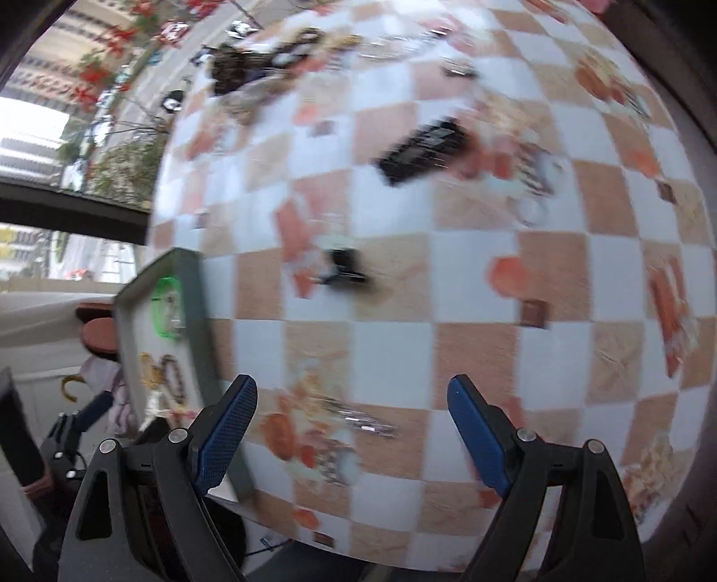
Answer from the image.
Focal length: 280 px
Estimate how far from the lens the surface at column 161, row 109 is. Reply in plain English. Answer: Somewhere near 266.7cm.
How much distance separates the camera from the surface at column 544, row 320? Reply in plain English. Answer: Roughly 16.3cm.
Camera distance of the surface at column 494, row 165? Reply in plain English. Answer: That's 17.6cm.
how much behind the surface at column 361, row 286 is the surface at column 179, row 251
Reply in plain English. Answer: Around 3.8cm deeper.
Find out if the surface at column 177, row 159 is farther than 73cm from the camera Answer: No.
